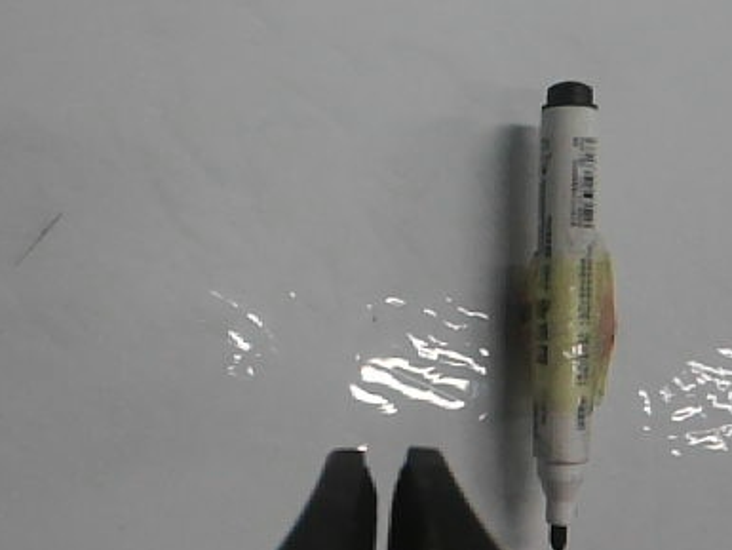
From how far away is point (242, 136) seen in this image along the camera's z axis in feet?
0.858

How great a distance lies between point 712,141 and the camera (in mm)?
294

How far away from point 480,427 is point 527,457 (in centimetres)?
1.8

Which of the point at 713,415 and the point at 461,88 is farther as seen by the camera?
the point at 713,415

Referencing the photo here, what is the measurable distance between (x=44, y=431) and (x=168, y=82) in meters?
0.099

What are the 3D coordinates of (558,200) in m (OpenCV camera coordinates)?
(0.053, -0.020, 0.256)

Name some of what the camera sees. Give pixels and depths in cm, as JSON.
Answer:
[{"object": "short dark stroke", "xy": [38, 236], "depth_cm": 25.1}]

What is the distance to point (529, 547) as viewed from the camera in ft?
0.944

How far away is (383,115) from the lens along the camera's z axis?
0.270 metres

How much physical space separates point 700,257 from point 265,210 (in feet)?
0.453

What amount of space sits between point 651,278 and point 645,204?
0.023 metres

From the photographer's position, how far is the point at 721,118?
294 mm

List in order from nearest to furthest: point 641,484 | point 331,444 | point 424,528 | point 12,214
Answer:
point 424,528
point 12,214
point 331,444
point 641,484

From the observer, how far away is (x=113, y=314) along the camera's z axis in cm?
25.6

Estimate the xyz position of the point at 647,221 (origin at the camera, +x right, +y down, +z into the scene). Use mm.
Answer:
(88, -17, 290)

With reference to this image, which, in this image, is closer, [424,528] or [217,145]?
[424,528]

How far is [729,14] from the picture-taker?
29.4cm

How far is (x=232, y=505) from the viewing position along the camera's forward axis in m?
0.268
